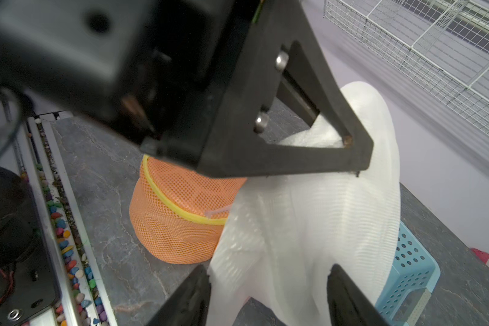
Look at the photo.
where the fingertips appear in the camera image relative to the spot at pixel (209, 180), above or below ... Below.
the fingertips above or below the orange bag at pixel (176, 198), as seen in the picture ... Below.
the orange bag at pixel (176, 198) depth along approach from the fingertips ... 14.2 cm.
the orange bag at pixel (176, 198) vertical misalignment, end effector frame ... Down: 6.3 cm.
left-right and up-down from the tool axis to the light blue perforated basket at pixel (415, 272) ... Right: 28.2 cm, then down: 26.3 cm.
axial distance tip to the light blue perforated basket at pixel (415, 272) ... 20.1 cm.
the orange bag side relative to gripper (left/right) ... Left.
